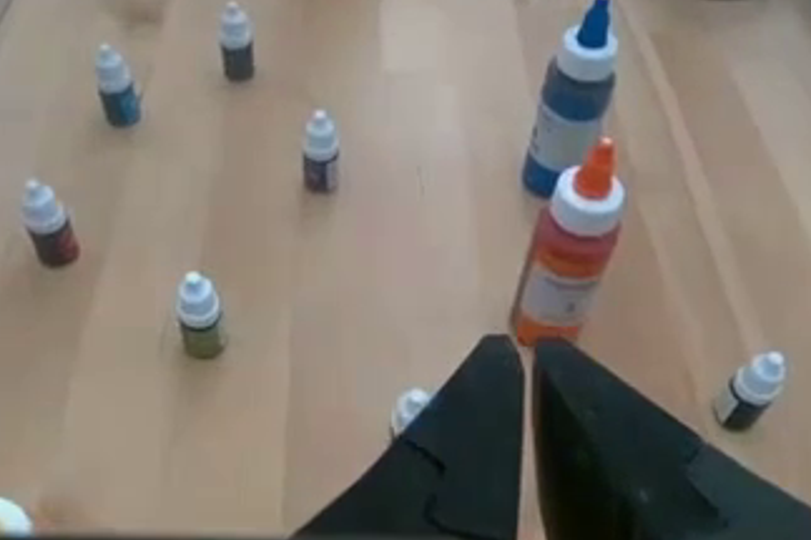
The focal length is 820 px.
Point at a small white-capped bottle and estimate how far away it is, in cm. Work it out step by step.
Position in the image: (322, 146)
Edges: (321, 111), (321, 192)
Apparent size = 192 - 111 = 81 px
Physical size ≈ 4.4 cm
Distance from the camera = focal length * physical size / apparent size = 820 * 4.4 / 81 = 44.5 cm
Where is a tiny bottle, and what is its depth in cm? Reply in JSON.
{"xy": [751, 390], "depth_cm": 35.1}
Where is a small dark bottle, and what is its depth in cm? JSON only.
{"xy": [232, 18], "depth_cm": 47.5}
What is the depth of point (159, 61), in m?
0.503
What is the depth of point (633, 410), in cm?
8.4
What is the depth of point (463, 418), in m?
0.081
